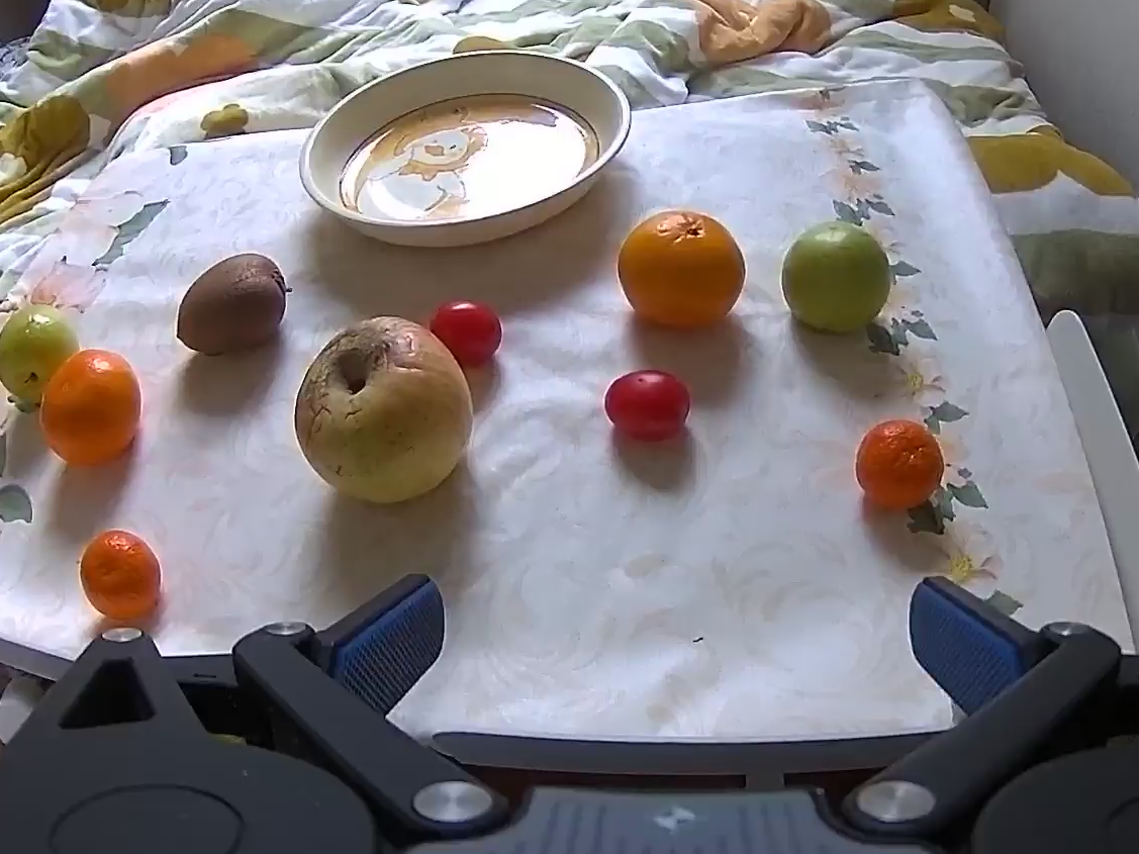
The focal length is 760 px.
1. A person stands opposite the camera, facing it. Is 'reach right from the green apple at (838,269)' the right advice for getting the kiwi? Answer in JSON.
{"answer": "yes"}
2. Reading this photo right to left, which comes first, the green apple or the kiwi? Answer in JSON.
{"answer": "the green apple"}
